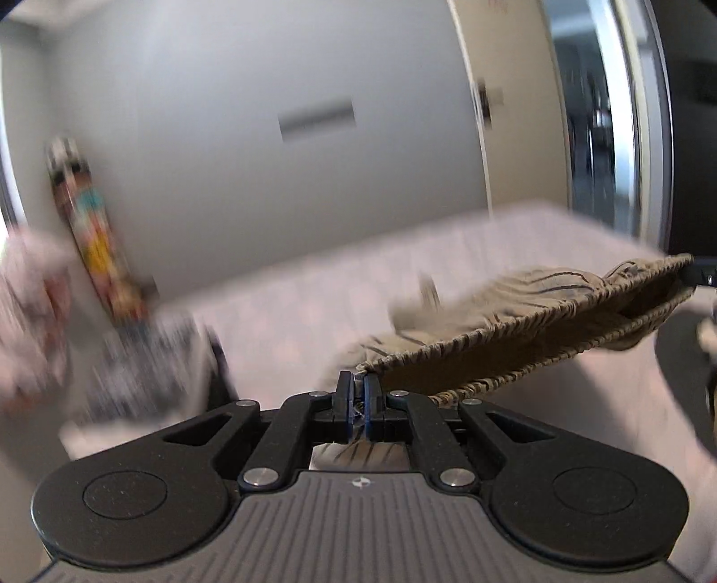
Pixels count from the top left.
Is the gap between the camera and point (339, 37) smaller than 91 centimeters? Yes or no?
No
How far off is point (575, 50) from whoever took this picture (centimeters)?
Roughly 257.3 centimeters
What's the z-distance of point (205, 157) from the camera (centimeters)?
Roughly 163.0 centimeters
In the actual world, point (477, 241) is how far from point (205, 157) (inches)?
Roughly 59.4 inches
